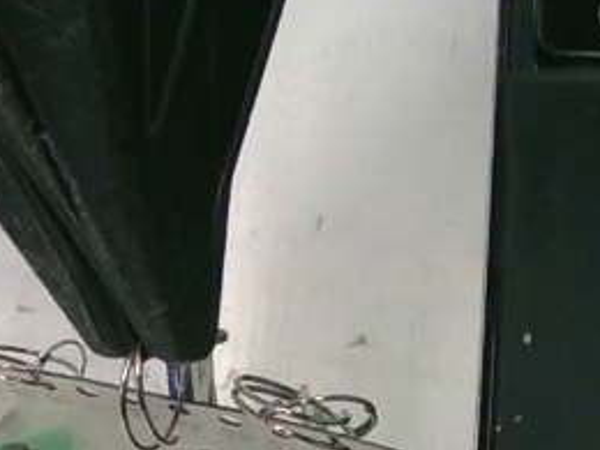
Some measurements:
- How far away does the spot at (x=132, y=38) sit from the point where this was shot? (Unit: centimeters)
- 12.0 cm
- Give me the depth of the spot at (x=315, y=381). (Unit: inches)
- 12.6 in
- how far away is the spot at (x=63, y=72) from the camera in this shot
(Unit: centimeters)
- 11.5 cm
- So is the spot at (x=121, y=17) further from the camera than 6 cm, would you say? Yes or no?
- yes
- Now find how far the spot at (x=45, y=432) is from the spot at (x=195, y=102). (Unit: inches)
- 2.7 in
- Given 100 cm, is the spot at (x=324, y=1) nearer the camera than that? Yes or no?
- yes
